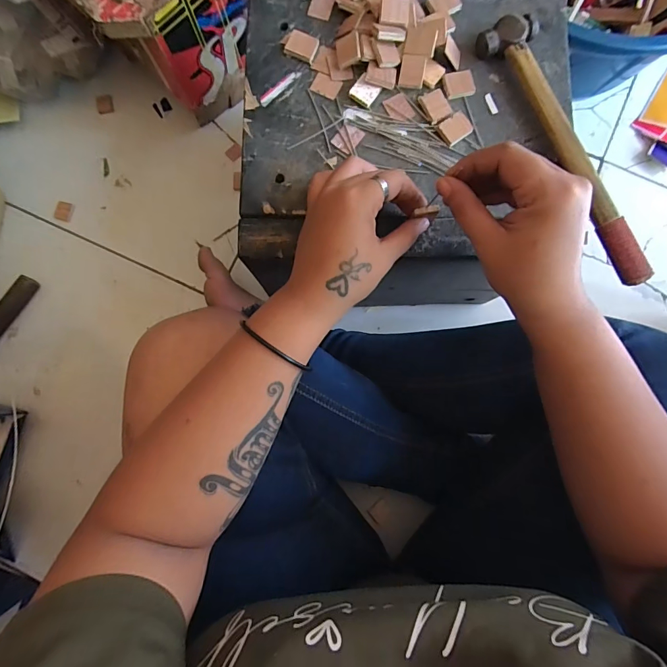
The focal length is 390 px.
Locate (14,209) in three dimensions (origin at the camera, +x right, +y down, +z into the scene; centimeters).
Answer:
(-43.6, -16.9, 53.0)

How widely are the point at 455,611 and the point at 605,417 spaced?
0.148 meters

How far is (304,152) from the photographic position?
323 millimetres

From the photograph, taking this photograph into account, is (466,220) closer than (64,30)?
Yes

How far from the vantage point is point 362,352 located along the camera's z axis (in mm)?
431

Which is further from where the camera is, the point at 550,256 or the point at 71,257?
the point at 71,257

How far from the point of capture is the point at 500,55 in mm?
327

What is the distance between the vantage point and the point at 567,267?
22.7 cm

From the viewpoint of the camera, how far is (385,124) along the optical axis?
12.80 inches

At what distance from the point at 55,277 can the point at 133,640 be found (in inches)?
19.59

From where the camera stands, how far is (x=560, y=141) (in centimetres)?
30.9

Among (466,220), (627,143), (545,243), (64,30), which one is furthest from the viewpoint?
(627,143)

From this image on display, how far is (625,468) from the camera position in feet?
0.793

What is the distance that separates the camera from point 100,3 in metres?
0.377

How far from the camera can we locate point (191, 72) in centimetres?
45.8

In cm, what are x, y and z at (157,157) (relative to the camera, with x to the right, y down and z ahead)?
(-24.8, -24.7, 54.4)

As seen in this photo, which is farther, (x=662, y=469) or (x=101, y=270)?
(x=101, y=270)

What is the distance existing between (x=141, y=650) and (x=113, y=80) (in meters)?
0.673

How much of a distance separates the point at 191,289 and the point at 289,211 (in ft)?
0.848

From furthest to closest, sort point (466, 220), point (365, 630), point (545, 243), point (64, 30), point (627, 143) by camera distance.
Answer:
point (627, 143), point (64, 30), point (466, 220), point (545, 243), point (365, 630)

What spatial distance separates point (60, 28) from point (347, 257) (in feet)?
1.721

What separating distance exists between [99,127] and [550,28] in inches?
22.10

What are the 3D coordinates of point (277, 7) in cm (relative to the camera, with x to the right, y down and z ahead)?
(-4.9, -28.7, 34.0)
